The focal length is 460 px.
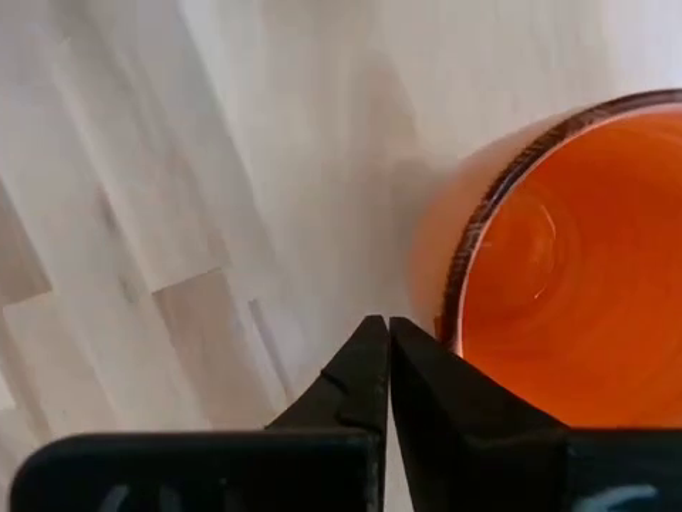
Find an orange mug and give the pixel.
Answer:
[600, 256]

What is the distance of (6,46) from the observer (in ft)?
0.704

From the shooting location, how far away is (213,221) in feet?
0.757

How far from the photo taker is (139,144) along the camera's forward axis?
0.224 m

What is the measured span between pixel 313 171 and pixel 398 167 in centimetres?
3.4

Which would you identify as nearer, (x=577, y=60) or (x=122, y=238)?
(x=577, y=60)

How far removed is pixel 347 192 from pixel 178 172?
0.093 meters

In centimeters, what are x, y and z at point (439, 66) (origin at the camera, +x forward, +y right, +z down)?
(17.9, 3.9, -7.4)

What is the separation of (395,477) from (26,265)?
0.206 m

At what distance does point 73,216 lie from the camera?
228mm

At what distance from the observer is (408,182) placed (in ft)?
0.608

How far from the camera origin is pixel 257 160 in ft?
0.599

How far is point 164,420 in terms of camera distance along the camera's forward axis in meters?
0.246

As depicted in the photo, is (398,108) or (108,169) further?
(108,169)

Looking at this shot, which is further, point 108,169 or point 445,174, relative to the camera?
point 108,169

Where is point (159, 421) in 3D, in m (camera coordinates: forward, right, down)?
(0.246, -0.096, 0.088)

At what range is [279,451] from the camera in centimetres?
3.5

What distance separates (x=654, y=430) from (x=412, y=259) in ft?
0.505
